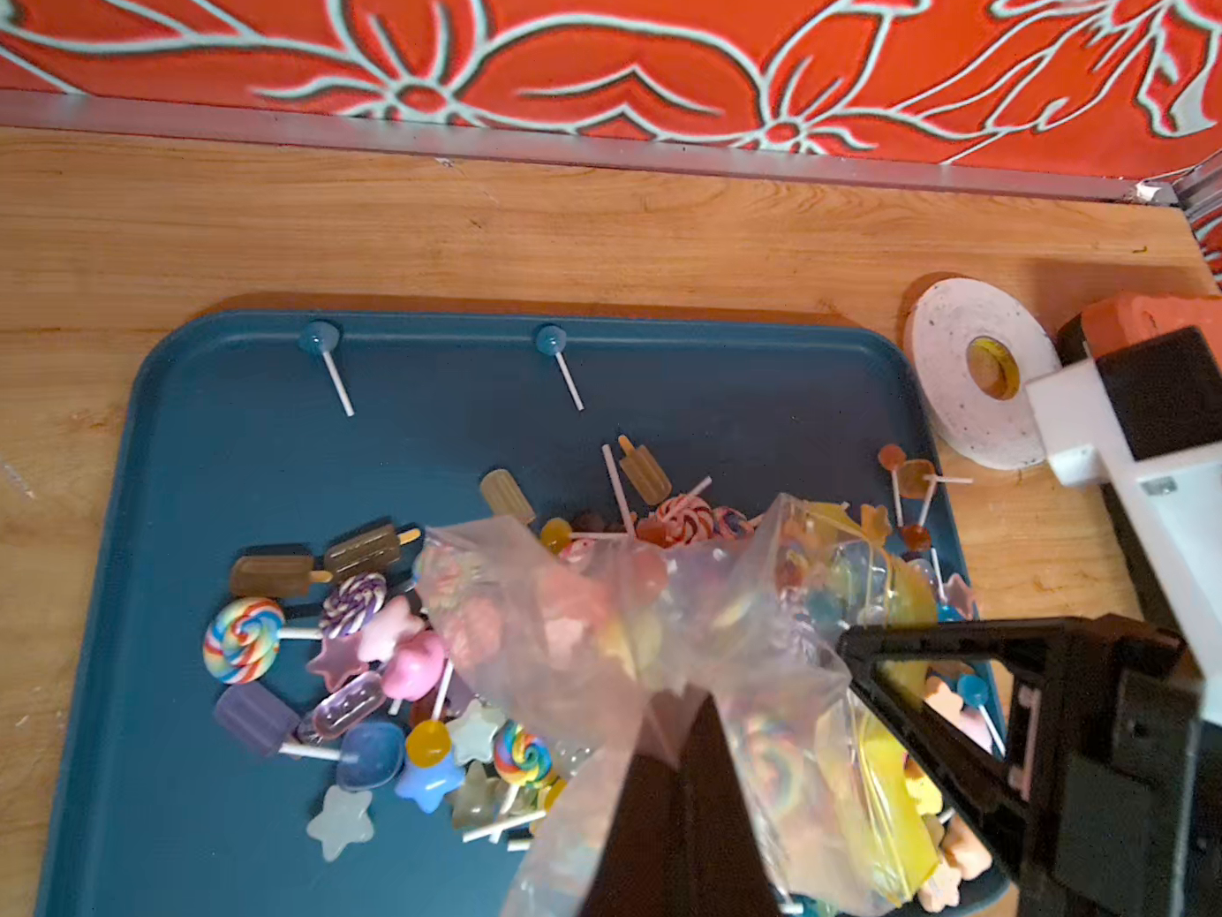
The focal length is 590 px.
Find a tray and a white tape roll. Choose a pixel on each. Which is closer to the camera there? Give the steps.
Tray: at (227, 791), depth: about 20.8 cm
White tape roll: at (961, 386), depth: about 37.3 cm
Comparison: 20.8 < 37.3
Answer: tray
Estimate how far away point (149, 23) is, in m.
0.270
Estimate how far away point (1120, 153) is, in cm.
51.7
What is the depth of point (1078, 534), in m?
0.373
